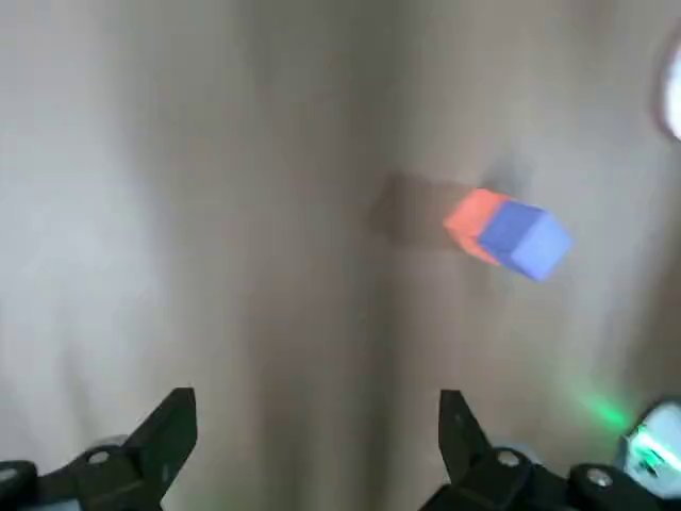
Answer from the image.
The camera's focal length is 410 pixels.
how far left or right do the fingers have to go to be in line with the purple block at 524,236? 189 mm right
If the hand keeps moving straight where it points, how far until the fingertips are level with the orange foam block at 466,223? 355 mm
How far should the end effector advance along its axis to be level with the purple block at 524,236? 276 mm
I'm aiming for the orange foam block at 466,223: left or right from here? right
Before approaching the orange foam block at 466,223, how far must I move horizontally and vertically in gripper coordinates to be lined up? 152 mm right and 53 mm up
